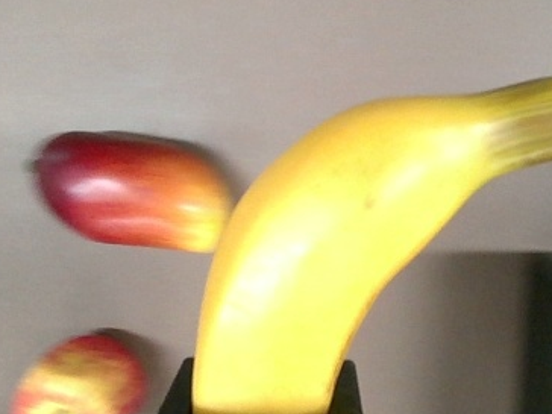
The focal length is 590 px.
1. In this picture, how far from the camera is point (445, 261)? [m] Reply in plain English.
The distance between the lens and point (445, 261) is 0.37 meters.
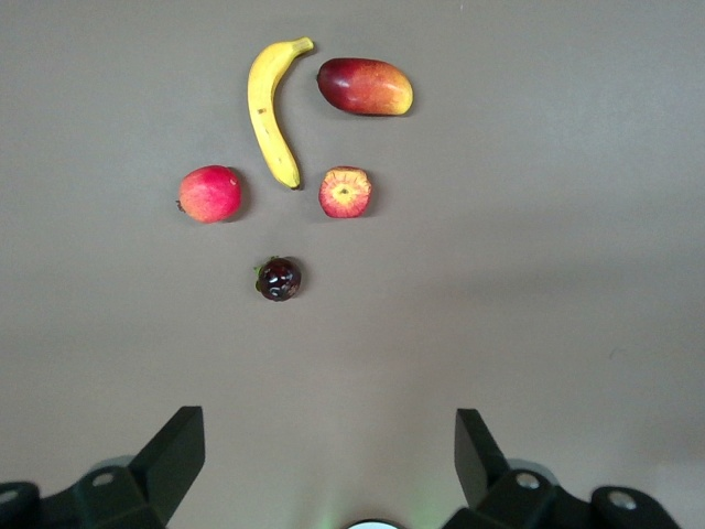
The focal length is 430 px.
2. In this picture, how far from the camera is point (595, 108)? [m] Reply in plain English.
The distance between the lens and point (595, 108) is 0.56 meters.
